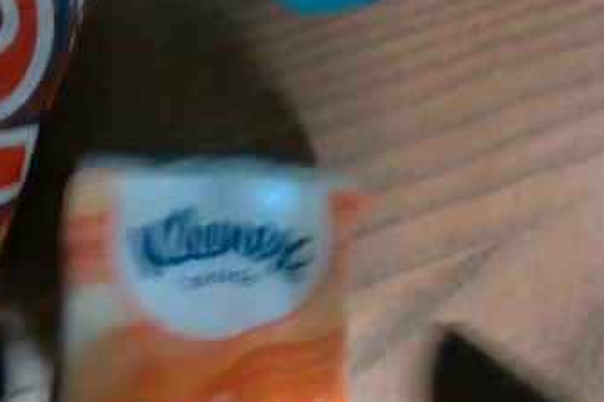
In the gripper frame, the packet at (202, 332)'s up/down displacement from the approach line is 1 cm up.
